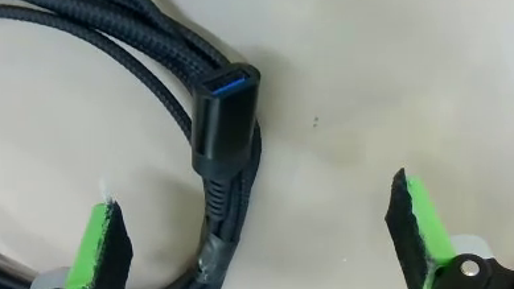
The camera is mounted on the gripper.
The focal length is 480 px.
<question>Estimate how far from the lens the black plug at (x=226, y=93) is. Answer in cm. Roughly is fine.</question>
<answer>12 centimetres</answer>
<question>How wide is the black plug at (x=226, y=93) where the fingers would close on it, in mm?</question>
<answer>17 millimetres</answer>
